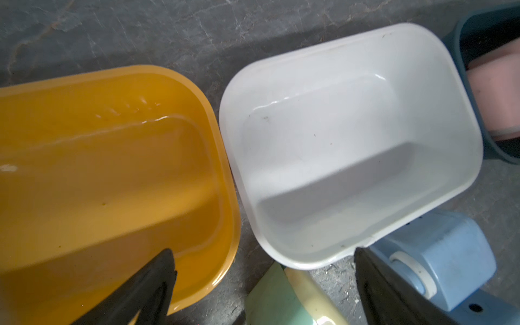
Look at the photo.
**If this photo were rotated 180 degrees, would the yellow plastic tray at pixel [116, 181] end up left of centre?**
no

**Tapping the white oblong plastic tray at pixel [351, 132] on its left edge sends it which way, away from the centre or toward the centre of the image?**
away from the centre

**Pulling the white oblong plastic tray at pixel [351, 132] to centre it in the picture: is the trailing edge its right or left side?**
right

